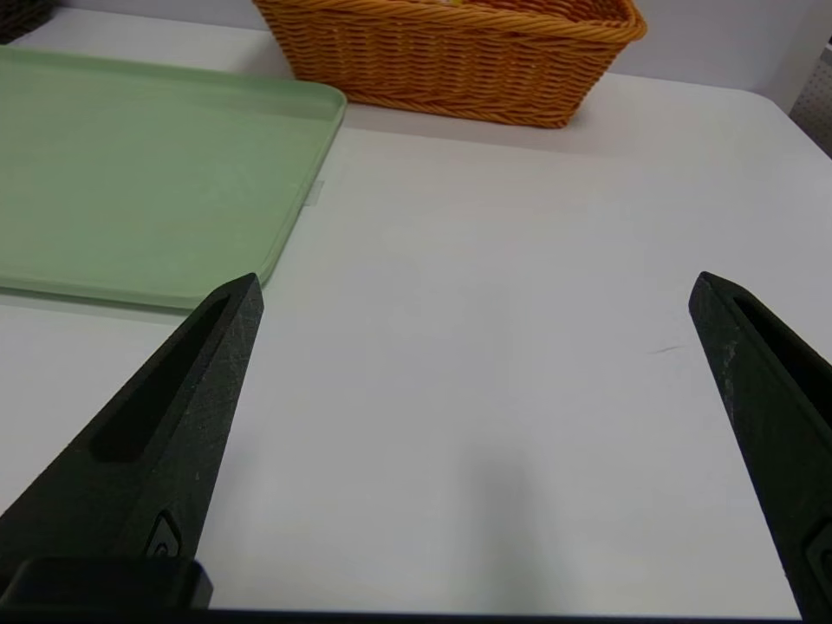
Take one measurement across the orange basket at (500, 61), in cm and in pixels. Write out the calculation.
Physical size ≈ 24.1 cm
Opposite edges: (289, 63), (610, 63)
Apparent size = 610 − 289 = 321 px
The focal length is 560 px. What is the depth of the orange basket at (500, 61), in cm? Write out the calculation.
Distance from the camera = focal length × physical size / apparent size = 560 × 24.1 / 321 = 42.0 cm
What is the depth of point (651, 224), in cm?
35.5
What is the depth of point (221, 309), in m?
0.10
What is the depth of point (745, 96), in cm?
55.9
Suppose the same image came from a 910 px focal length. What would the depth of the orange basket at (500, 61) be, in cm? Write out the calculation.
Distance from the camera = focal length × physical size / apparent size = 910 × 24.1 / 321 = 68.3 cm
